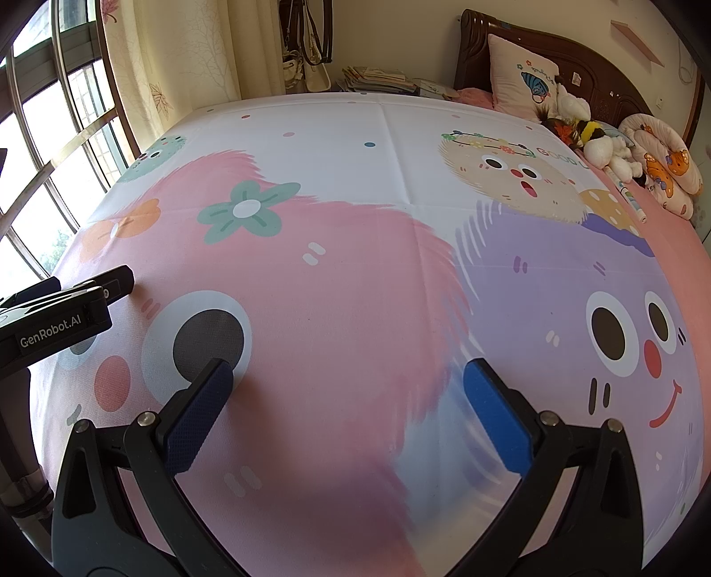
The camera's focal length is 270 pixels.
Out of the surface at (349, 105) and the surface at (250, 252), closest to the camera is the surface at (250, 252).
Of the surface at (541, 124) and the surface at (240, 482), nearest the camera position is the surface at (240, 482).
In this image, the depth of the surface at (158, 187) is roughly 201 millimetres.
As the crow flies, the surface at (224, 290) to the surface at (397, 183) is 148 millimetres.
